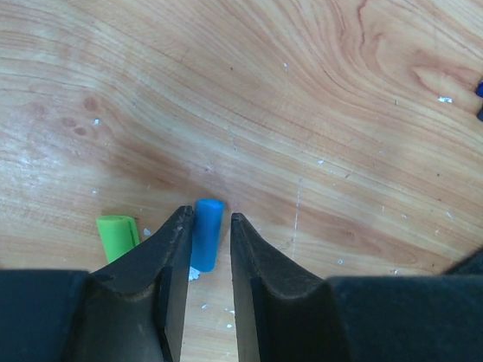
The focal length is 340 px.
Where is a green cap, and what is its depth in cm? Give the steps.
Pixel: (118, 232)
Endpoints: (102, 240), (137, 230)
Size in pixels = √((137 − 102)² + (240 − 230)²) = 36 px
Real size ≈ 1.4 cm
Distance from the camera = focal length × real size ÷ size in pixels = 340 × 1.4 ÷ 36 = 13.2 cm
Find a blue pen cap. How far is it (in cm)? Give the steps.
Pixel: (209, 216)
Endpoints: (201, 271), (211, 199)
Size in pixels = √((211 − 201)² + (271 − 199)²) = 73 px
Real size ≈ 3.3 cm
Distance from the camera = focal length × real size ÷ size in pixels = 340 × 3.3 ÷ 73 = 15.4 cm
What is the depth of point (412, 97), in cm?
17.3
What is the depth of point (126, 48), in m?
0.133
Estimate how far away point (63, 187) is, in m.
0.136
